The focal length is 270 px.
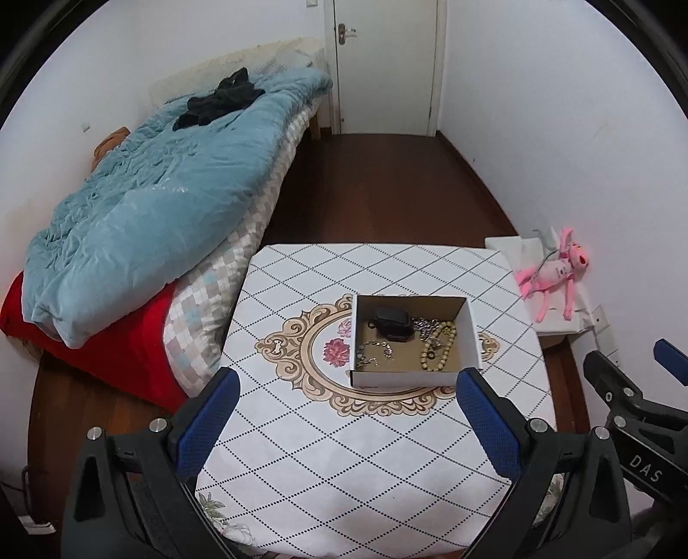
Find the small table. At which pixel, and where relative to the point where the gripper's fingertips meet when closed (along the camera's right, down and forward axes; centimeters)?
(344, 473), offset (-0.1, 21.1, 16.8)

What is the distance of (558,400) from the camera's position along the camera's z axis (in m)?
0.69

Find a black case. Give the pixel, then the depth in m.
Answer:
[391, 323], 0.389 m

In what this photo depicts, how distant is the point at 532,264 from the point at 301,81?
59.65 inches

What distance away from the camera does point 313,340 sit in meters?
0.42

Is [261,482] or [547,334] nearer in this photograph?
[261,482]

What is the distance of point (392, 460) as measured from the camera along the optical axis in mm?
308

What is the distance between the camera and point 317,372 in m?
0.39

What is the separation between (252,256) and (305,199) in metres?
0.95

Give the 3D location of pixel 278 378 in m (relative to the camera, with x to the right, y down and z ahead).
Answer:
(-0.105, 0.133, 0.386)

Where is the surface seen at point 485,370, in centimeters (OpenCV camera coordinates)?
(22.9, 12.7, 37.7)

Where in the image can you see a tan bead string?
(438, 348)

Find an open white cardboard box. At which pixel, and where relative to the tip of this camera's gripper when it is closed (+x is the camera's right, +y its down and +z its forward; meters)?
(404, 378), offset (0.078, 0.080, 0.203)

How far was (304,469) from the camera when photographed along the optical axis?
302mm

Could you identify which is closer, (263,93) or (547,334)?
(547,334)

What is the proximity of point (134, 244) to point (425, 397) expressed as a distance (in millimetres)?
555

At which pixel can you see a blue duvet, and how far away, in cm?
(163, 206), 41.1 cm

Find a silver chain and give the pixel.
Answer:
(373, 349)

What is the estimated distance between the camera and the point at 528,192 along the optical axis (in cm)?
96.1

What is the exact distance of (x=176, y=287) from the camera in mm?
444

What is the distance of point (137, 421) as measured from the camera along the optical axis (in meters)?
0.71

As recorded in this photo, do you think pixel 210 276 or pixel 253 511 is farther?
pixel 210 276

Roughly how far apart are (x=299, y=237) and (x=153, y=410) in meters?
1.02
